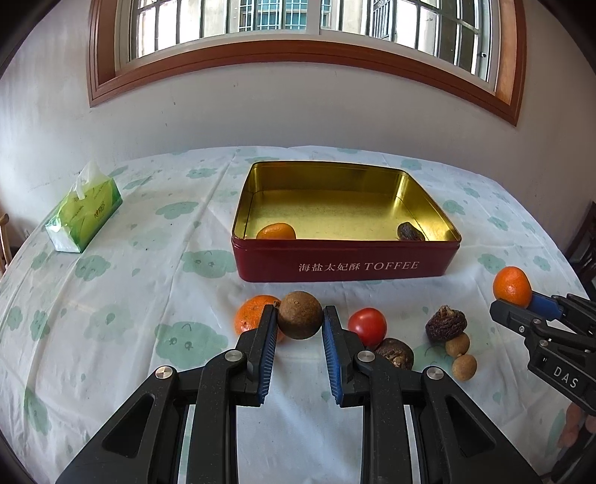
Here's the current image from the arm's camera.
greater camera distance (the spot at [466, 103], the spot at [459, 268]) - The spot at [466, 103]
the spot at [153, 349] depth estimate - 15 centimeters
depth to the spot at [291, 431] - 12 centimeters
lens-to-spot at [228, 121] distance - 57 centimeters
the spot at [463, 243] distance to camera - 28 centimeters
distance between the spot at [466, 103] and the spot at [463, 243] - 58 centimeters
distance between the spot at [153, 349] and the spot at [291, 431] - 13 centimeters
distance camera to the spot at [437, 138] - 59 centimeters
